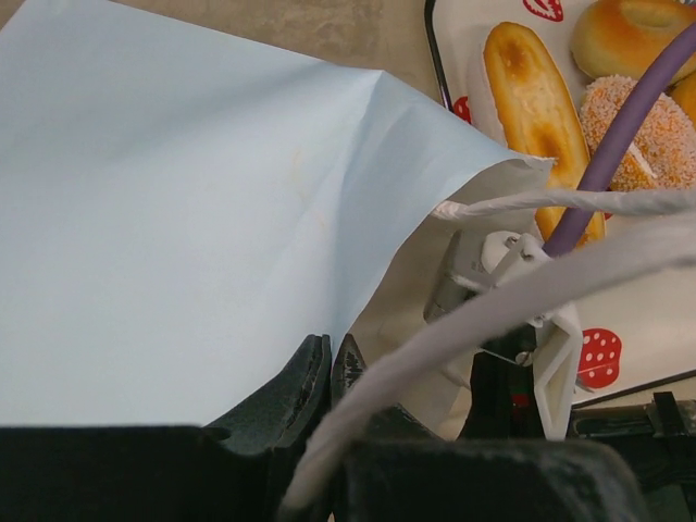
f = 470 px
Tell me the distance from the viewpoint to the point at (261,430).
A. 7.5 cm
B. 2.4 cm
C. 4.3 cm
A.
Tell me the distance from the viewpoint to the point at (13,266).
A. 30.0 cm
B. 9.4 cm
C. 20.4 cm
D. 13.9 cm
A.
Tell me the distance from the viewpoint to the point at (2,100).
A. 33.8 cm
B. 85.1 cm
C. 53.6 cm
A.
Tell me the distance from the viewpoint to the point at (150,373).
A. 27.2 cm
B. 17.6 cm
A.
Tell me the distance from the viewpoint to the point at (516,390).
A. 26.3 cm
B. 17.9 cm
B.
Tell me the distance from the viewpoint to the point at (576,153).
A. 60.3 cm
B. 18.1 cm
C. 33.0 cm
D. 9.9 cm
C.
